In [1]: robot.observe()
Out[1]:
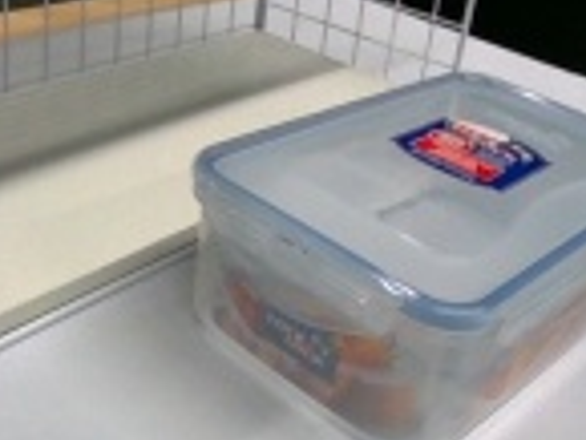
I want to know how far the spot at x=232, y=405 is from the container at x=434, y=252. ~8.9 cm
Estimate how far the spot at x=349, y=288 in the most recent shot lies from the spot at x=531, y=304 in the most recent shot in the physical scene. ~5.9 cm
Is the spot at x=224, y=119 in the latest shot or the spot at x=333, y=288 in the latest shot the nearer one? the spot at x=333, y=288 in the latest shot
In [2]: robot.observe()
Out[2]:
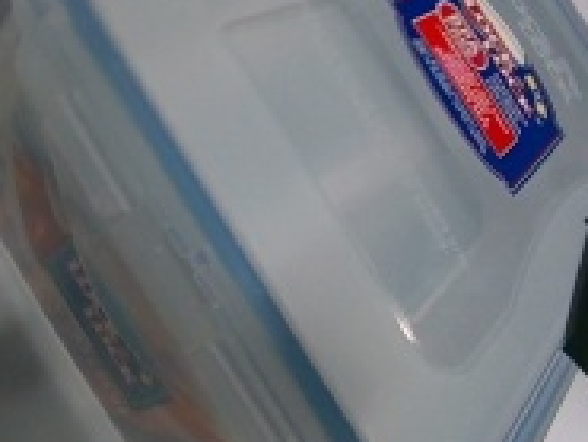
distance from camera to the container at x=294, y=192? ~11.1 cm
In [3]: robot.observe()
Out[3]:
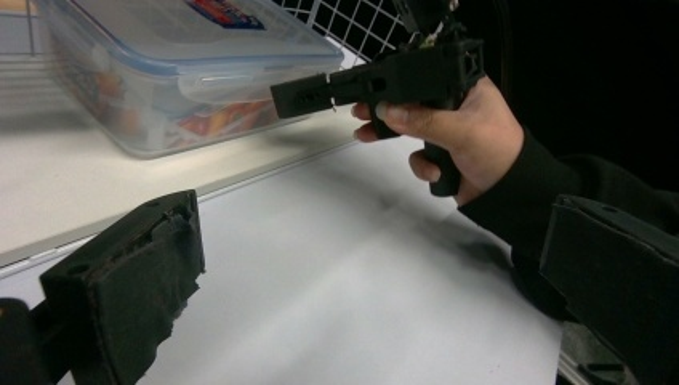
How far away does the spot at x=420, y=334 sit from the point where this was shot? ~22.2 cm
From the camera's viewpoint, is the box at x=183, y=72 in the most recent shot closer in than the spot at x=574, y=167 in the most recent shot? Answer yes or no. yes
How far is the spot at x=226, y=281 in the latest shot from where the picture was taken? ~19.4 cm
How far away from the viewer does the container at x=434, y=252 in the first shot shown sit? ~27.3 cm
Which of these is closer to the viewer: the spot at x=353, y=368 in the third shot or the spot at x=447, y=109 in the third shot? the spot at x=353, y=368 in the third shot
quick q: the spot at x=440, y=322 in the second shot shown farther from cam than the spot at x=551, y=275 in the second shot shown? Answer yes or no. no
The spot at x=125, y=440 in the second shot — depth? ~14.3 cm
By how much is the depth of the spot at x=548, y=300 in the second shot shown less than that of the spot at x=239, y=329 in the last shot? 2.6 cm
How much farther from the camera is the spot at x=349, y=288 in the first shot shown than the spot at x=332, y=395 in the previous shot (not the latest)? 16.3 cm
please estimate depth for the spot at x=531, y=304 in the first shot ~27.6 cm
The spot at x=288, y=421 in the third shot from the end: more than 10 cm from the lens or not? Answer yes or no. yes
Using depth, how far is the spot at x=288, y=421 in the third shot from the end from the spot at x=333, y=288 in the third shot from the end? ~5.9 cm
